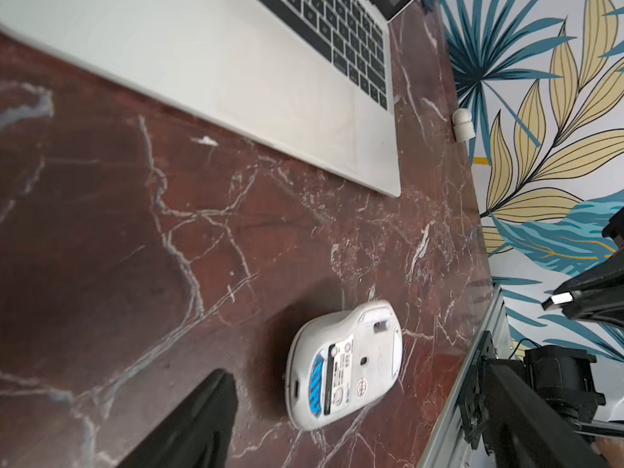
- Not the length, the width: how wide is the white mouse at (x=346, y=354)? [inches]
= 2.4
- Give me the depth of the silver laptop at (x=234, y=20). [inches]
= 7.6
